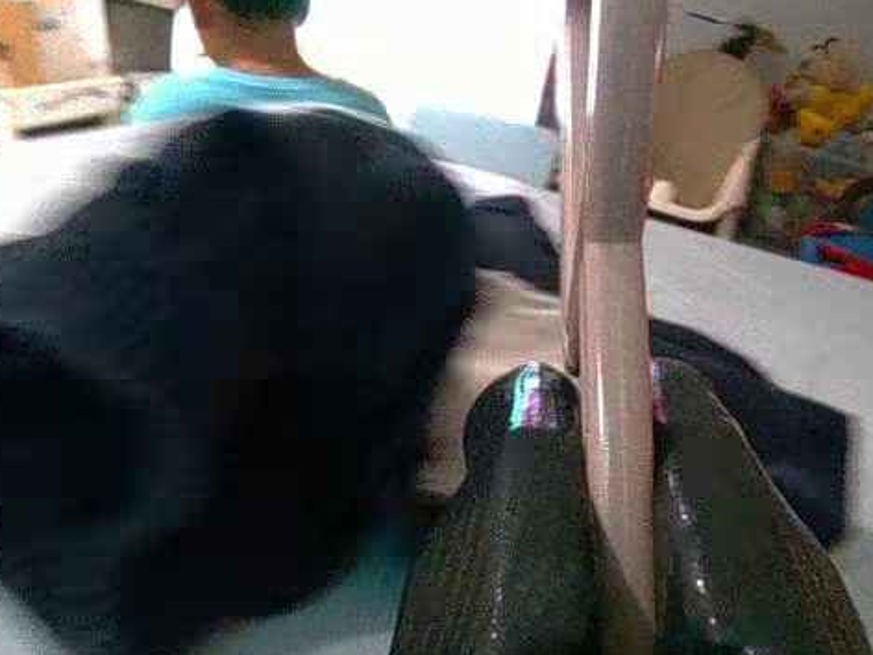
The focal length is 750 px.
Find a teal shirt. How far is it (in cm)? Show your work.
Position in the image: (224, 89)
Edges: (143, 96), (370, 93)
Span in the image = √((370 − 143)² + (96 − 93)²) = 227 px
Real span ≈ 26.6 cm
Depth = focal length × real span / span in the image = 750 × 26.6 / 227 = 87.9 cm
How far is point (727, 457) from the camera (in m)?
0.070
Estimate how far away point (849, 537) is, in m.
0.298
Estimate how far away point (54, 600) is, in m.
0.162
